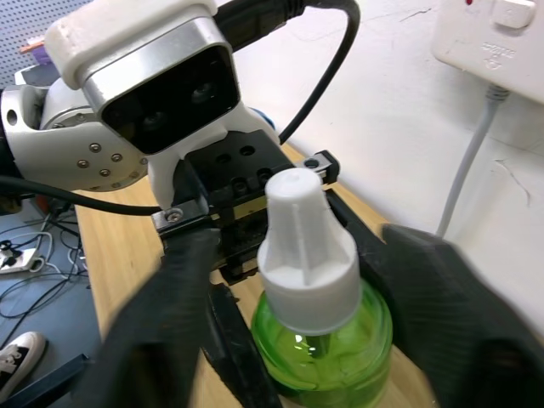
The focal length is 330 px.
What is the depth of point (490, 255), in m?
0.280
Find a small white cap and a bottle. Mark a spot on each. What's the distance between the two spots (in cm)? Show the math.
Small white cap: at (307, 258), depth ≈ 8.2 cm
Bottle: at (321, 326), depth ≈ 8.8 cm
Gap in the image plane ≈ 2.0 cm
Depth gap = 8.8 − 8.2 = 0.6 cm
Distance = √(gap in the image plane² + depth gap²) = √(2.0² + 0.6²) = 2.1 cm
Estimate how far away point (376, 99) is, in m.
0.322
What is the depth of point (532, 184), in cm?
22.5
